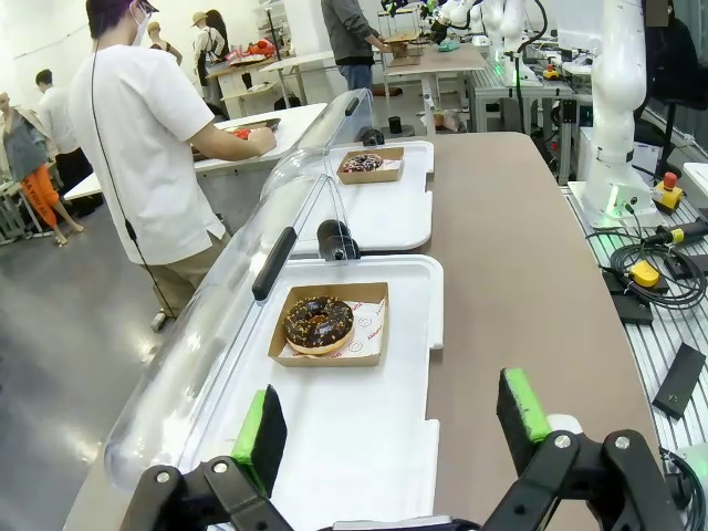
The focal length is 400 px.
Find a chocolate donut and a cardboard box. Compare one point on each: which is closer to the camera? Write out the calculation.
Chocolate donut: pixel (318, 325), depth ≈ 50.6 cm
Cardboard box: pixel (370, 293), depth ≈ 56.3 cm
Compare the depths: 50.6 < 56.3
Answer: chocolate donut
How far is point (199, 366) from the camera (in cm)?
29.5
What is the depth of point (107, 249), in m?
2.88
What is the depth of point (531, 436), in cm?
9.7
